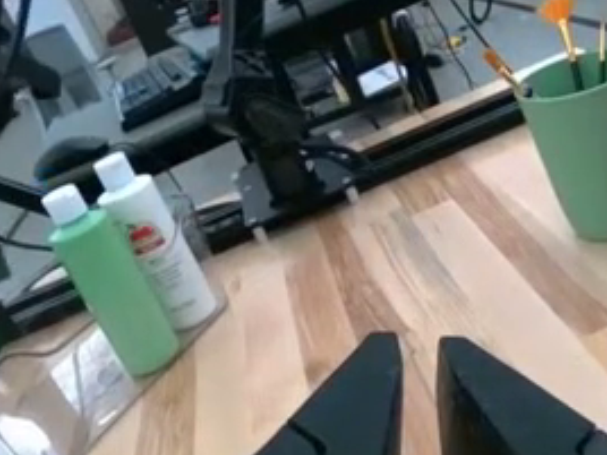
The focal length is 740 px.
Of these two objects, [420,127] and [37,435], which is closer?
[37,435]

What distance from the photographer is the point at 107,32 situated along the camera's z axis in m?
4.620

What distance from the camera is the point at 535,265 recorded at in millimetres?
542

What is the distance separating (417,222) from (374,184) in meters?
0.130

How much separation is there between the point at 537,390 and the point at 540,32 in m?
3.894

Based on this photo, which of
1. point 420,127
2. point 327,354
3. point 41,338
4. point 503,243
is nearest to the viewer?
point 327,354

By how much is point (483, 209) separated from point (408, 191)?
0.117 metres

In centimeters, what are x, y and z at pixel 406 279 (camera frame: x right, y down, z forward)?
(8.6, 4.3, 60.2)

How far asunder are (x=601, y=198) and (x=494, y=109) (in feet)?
1.122

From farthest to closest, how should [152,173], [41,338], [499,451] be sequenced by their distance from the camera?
[152,173] > [41,338] > [499,451]

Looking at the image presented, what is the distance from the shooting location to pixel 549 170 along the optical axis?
53.2 cm

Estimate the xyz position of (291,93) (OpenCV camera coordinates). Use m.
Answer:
(-0.012, -0.145, 0.805)

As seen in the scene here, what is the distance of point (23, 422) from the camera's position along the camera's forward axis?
0.643 meters

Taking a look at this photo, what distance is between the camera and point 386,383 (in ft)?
0.281

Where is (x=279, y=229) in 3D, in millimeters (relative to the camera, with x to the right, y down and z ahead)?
(-24, 3, 801)

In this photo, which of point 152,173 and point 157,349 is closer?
point 157,349

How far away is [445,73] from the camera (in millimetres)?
3552

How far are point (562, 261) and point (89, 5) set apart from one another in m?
4.497

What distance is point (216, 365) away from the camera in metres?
0.600

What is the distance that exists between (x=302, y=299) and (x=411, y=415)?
0.208 metres

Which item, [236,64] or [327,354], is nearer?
[327,354]

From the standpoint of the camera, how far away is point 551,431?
0.071m

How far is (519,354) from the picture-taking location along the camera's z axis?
1.513 feet
